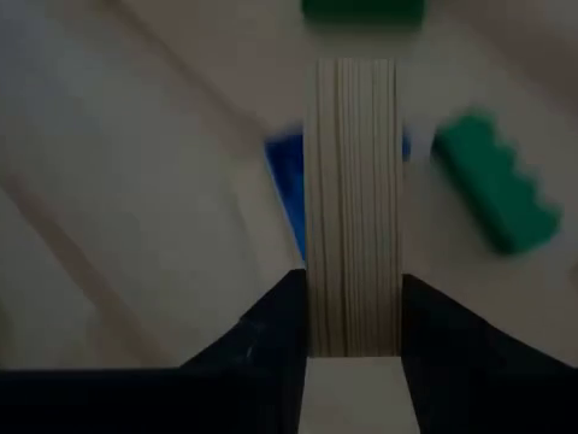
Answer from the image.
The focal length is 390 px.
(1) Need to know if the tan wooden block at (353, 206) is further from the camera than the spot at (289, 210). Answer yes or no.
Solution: no
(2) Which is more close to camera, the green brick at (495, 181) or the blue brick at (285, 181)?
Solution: the green brick
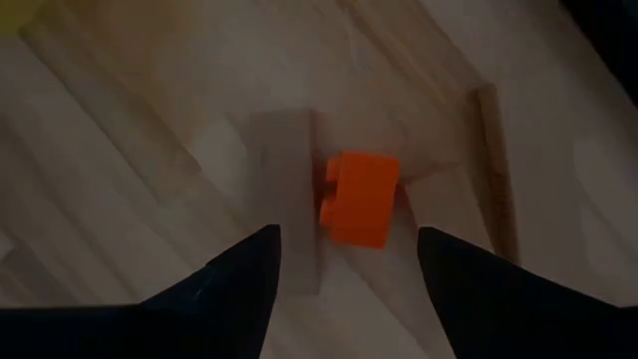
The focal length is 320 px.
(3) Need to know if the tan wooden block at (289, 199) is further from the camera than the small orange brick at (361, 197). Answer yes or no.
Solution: yes
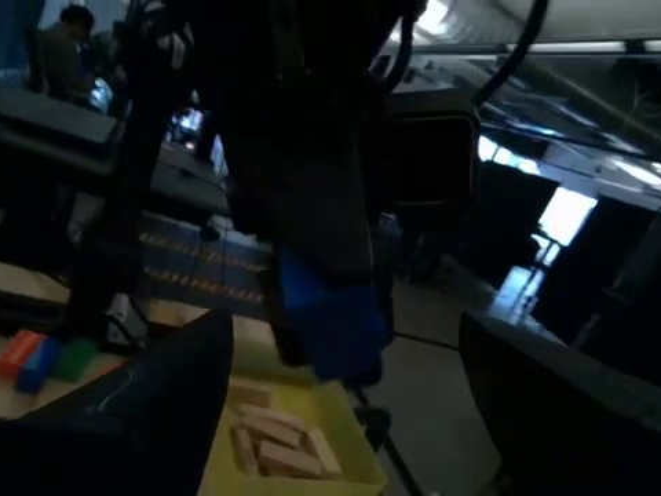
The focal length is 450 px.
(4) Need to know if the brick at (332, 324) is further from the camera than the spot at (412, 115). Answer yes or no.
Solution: no
